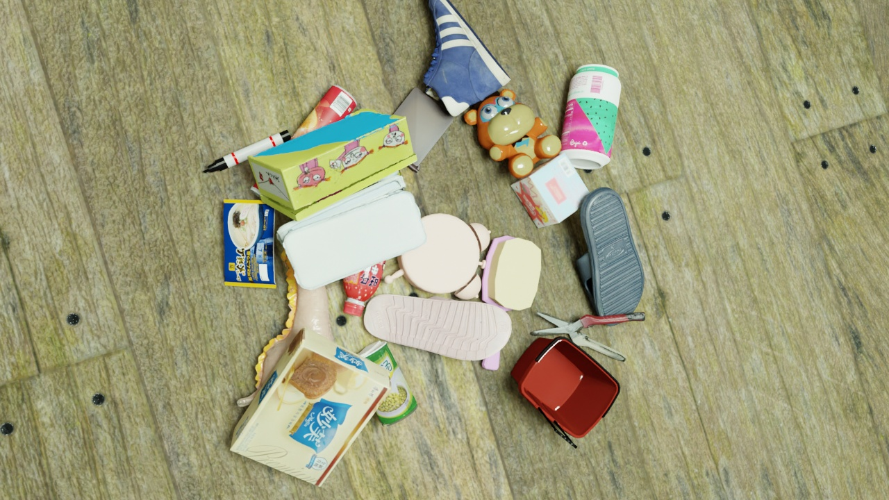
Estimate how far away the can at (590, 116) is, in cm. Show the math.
Edge pixels: (598, 64), (582, 169)
Real size across the view ≈ 18.5 cm
Apparent size = √((598 − 582)² + (169 − 64)²) = 106 px
Focal length ≈ 640 px
Depth = focal length × real size / apparent size = 640 × 18.5 / 106 = 111.7 cm
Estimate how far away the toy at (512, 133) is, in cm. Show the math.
Edge pixels: (491, 95), (551, 158)
Real size across the view ≈ 14.7 cm
Apparent size = √((551 − 491)² + (158 − 95)²) = 87 px
Depth = focal length × real size / apparent size = 640 × 14.7 / 87 = 108.1 cm
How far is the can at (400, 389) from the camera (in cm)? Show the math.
Edge pixels: (366, 346), (402, 419)
Real size across the view ≈ 13.0 cm
Apparent size = √((402 − 366)² + (419 − 346)²) = 81 px
Depth = focal length × real size / apparent size = 640 × 13.0 / 81 = 102.7 cm
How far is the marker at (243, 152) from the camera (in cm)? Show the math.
Edge pixels: (203, 172), (290, 134)
Real size across the view ≈ 15.1 cm
Apparent size = √((290 − 203)² + (172 − 134)²) = 95 px
Depth = focal length × real size / apparent size = 640 × 15.1 / 95 = 101.7 cm
